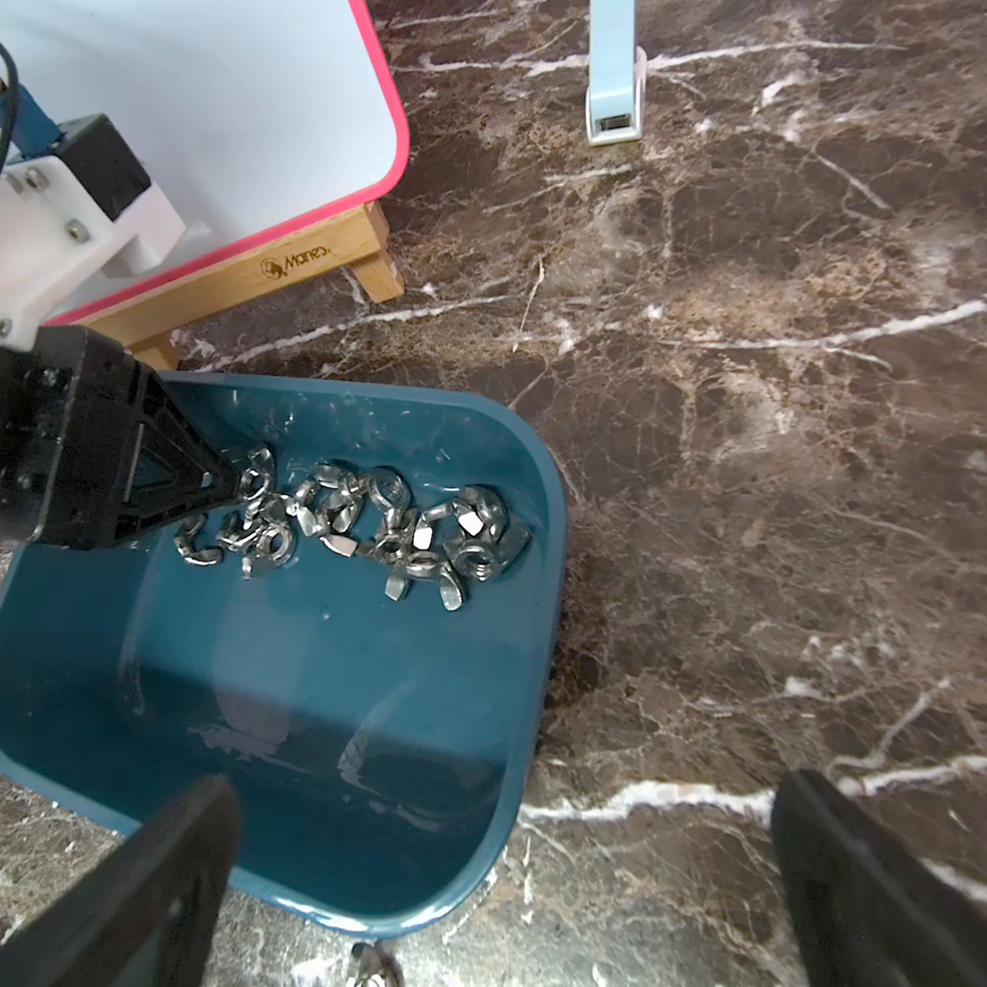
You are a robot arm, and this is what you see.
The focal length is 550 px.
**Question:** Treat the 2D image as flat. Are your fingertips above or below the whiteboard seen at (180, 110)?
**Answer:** below

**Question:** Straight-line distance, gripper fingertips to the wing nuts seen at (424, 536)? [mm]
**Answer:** 169 millimetres

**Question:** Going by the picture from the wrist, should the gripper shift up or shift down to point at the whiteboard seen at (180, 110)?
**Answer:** up

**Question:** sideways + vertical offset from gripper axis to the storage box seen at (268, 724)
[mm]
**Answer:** left 106 millimetres, down 116 millimetres

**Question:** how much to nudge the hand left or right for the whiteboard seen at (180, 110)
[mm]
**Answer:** left 143 millimetres

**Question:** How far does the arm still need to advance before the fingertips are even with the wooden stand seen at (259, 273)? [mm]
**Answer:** 230 millimetres

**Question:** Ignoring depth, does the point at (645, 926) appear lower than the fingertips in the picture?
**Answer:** yes

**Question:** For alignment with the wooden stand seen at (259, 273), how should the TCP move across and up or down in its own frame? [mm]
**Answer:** left 120 millimetres, up 56 millimetres

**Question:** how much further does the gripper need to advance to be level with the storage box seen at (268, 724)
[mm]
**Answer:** 122 millimetres

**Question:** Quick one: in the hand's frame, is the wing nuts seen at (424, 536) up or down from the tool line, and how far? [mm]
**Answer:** down 44 millimetres

